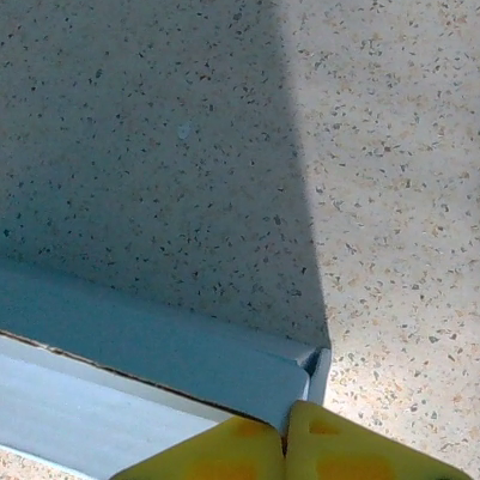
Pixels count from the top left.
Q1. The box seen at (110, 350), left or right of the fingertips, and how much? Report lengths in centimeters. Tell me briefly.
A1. Maybe 3.8 centimeters to the left.

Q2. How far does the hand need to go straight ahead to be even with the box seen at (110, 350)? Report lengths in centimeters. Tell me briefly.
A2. Approximately 1.4 centimeters.

